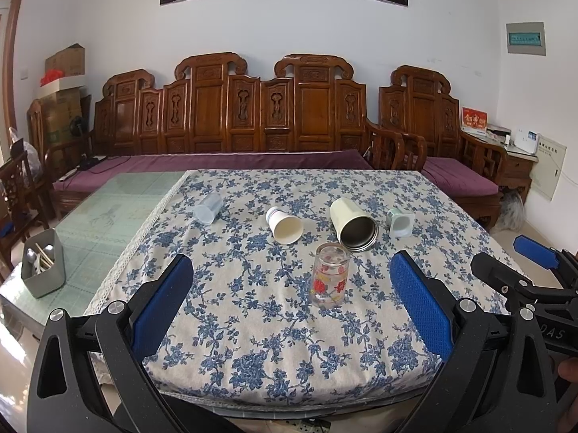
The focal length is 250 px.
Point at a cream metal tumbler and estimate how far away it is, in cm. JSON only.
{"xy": [352, 225], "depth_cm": 54.2}
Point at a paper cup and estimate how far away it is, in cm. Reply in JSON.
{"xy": [285, 225], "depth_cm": 53.7}
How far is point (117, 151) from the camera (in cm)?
154.4
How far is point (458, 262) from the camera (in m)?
0.460
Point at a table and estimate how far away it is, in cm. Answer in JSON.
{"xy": [253, 361], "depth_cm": 28.6}
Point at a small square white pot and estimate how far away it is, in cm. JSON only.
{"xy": [401, 222], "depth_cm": 56.1}
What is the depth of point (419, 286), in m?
0.083
